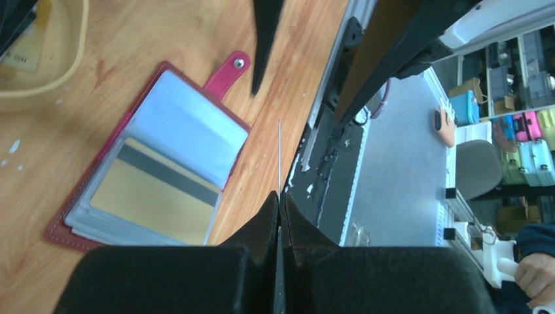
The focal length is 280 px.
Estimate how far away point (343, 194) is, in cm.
40.1
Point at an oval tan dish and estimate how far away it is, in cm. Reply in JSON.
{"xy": [29, 91], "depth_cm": 14.6}
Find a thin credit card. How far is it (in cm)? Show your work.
Position in the image: (151, 192)
Edge pixels: (108, 171), (212, 212)
Size in pixels = sqrt((212 - 108)**2 + (212 - 171)**2) = 112 px
True size ~ 8.4 cm
Distance from the camera = focal length * true size / size in pixels = 280 * 8.4 / 112 = 21.0 cm
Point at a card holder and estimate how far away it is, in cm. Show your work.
Position in the image: (145, 166)
Edge pixels: (116, 126), (220, 197)
Size in pixels = sqrt((220 - 116)**2 + (197 - 126)**2) = 126 px
True size ~ 9.8 cm
Distance from the camera = focal length * true size / size in pixels = 280 * 9.8 / 126 = 21.8 cm
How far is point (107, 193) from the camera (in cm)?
18.4
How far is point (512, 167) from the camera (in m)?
3.224
